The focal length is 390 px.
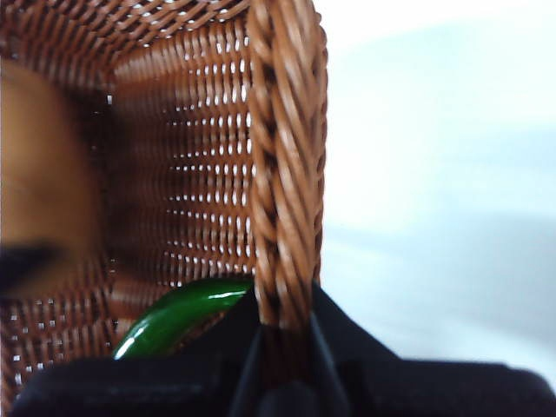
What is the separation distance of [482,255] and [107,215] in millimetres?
235

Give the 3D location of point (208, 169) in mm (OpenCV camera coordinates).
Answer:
(-39, -20, 203)

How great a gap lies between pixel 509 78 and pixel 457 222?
10.0cm

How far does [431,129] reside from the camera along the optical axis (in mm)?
277

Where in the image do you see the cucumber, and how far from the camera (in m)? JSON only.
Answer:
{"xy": [178, 315], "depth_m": 0.170}

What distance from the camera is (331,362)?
8.0cm

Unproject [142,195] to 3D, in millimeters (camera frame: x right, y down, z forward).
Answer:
(-84, -7, 232)

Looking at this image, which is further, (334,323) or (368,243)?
(368,243)

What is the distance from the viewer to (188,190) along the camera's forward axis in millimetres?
211

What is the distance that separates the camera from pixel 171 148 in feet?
0.71

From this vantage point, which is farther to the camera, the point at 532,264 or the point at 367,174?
the point at 367,174

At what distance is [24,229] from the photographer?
21.1cm

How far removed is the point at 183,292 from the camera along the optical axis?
0.18 metres

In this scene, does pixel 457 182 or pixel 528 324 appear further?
pixel 457 182

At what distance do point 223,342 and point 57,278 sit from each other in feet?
0.61

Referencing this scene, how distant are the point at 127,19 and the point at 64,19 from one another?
0.04 meters

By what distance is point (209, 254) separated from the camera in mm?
201

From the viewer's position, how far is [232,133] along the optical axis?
0.19 metres
